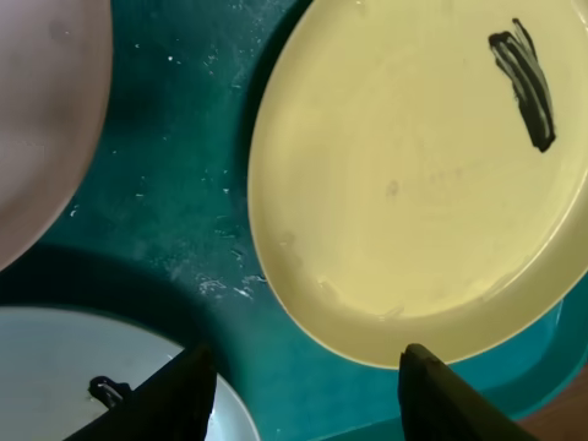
does the spot at pixel (x=55, y=300) exceed 9 centimeters in distance from the camera
Yes or no?
Answer:
Yes.
From this vantage point, how far off is the spot at pixel (x=165, y=226)? [cm]
Answer:
15
Is the spot at pixel (x=306, y=76) more distant from the camera than 8.9 centimeters? Yes or no?
Answer:
Yes.
Please give distance of the spot at pixel (x=55, y=300) from the spot at pixel (x=165, y=226). [cm]
Answer:
5
Judge whether the spot at pixel (x=271, y=88) lies more than 30 centimeters away from the camera. Yes or no?
Answer:
No.
